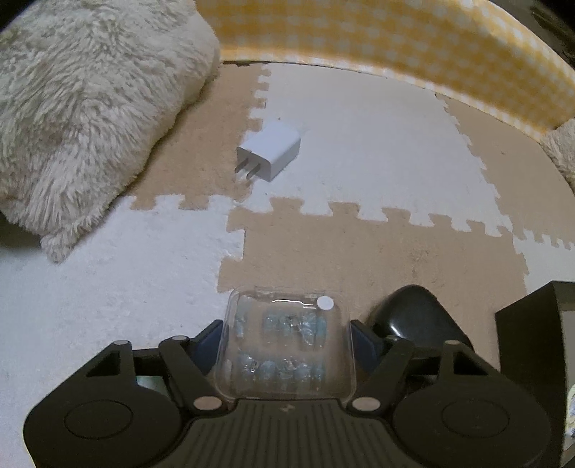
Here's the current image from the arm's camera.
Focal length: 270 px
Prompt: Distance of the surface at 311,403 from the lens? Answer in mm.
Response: That's 62 mm.

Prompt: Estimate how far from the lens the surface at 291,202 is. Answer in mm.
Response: The camera is 209 mm from the surface at 291,202.

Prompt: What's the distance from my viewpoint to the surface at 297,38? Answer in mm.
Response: 300 mm or so.

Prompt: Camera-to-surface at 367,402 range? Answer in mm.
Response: I'd estimate 61 mm.

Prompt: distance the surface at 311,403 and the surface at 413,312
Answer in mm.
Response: I'd say 108 mm.

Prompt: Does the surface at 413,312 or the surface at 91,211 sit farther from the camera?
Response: I think the surface at 91,211.

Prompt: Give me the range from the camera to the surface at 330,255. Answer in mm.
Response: Its depth is about 190 mm.

